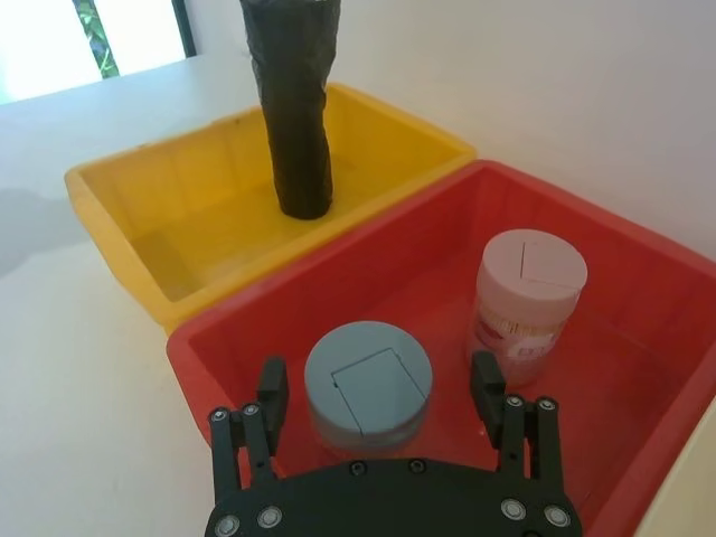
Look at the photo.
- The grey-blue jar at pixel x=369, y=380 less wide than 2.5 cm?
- no
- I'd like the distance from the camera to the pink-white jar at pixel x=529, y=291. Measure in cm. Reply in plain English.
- The range from the camera to the pink-white jar at pixel x=529, y=291 is 20 cm.
